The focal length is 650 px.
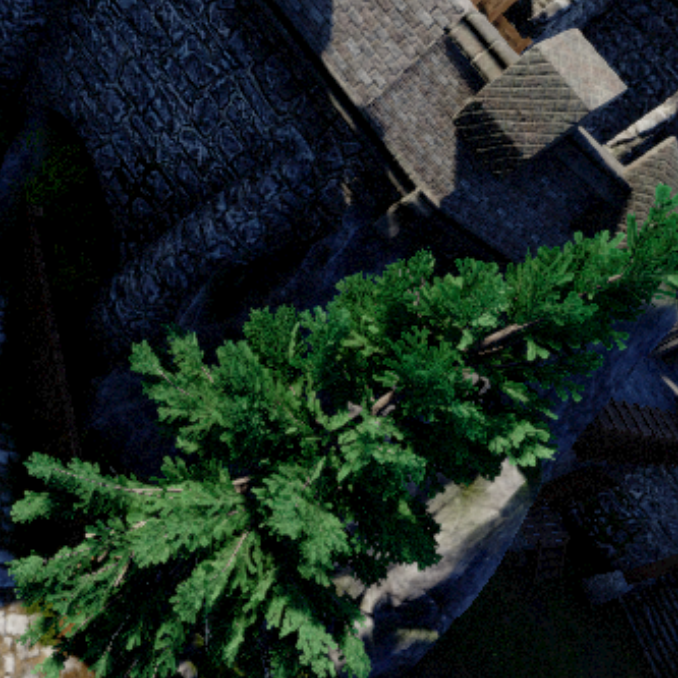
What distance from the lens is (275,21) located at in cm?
1211

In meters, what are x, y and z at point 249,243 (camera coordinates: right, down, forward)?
(-1.96, -2.11, 13.73)

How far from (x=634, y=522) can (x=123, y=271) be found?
22222mm

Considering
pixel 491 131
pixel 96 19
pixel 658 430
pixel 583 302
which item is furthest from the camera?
pixel 658 430

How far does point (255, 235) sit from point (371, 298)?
211 inches

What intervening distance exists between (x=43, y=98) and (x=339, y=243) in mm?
9476

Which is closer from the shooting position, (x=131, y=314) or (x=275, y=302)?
(x=275, y=302)

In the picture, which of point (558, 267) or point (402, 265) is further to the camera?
point (402, 265)

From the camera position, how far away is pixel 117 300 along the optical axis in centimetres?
1475

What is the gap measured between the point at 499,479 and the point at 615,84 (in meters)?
8.28

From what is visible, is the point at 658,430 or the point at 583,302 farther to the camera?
the point at 658,430

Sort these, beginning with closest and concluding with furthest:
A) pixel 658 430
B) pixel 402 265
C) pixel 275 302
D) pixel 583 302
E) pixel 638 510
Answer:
pixel 583 302 → pixel 402 265 → pixel 275 302 → pixel 658 430 → pixel 638 510

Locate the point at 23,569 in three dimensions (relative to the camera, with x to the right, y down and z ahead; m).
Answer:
(-3.61, 2.56, 7.59)

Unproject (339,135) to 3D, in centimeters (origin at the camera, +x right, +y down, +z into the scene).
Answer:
(-2, -417, 1277)

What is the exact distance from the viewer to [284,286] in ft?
44.2

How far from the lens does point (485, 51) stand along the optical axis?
1070 centimetres

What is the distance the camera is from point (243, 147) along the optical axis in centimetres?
1381

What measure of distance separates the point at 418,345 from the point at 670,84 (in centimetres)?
1400

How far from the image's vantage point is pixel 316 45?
11.8 meters

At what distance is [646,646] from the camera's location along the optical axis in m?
27.4

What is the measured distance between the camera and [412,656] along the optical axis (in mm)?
16125

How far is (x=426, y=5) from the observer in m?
10.8

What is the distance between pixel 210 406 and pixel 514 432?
4201mm
